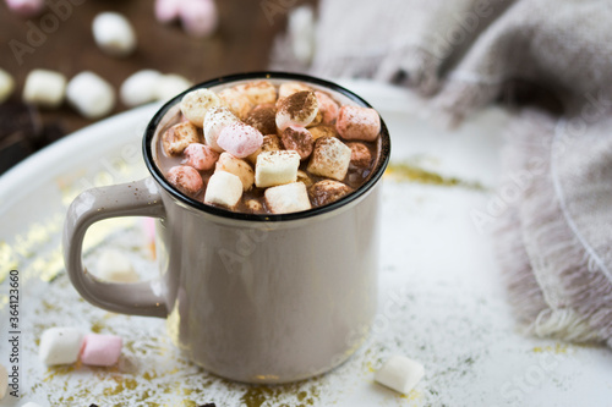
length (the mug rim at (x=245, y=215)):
8.3 cm
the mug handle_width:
3.6 cm
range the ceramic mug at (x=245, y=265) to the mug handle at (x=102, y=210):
5.1 cm
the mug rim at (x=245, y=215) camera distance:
34.2 cm
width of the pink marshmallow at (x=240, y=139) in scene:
1.1 cm
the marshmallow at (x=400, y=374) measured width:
1.3 cm
